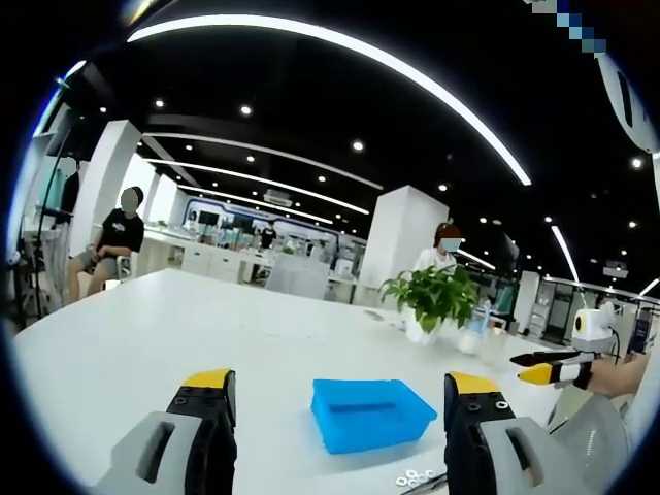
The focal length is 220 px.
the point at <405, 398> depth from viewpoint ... 324 millimeters
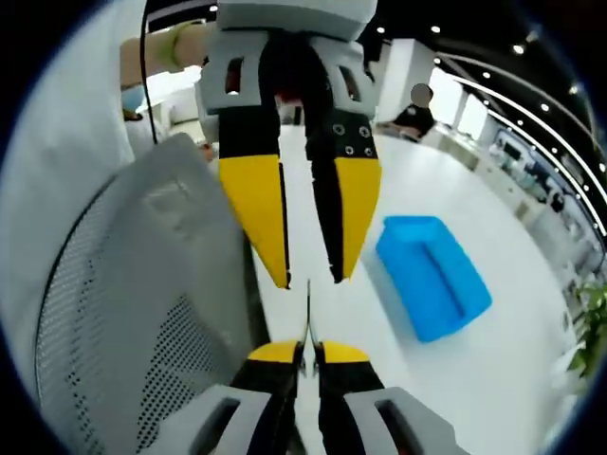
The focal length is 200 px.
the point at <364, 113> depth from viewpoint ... 74 millimeters
